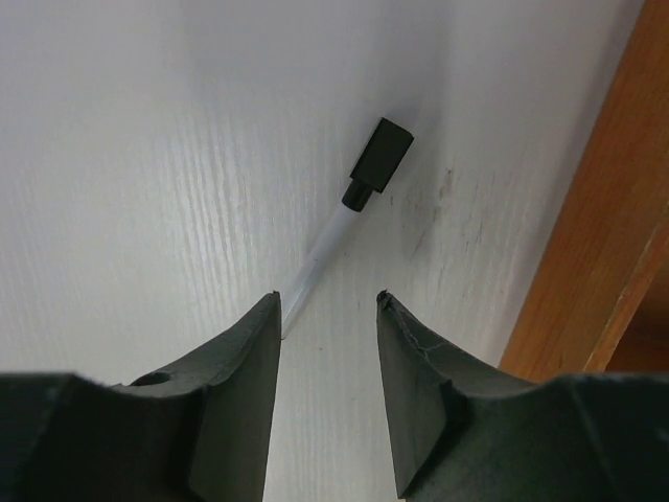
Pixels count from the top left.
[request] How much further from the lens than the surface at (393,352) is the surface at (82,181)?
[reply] The surface at (82,181) is farther by 5.9 cm.
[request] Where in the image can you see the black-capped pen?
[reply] (345,214)
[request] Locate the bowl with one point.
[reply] I can't tell, because I don't see any bowl.
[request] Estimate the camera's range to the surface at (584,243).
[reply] I'd estimate 13.5 cm.
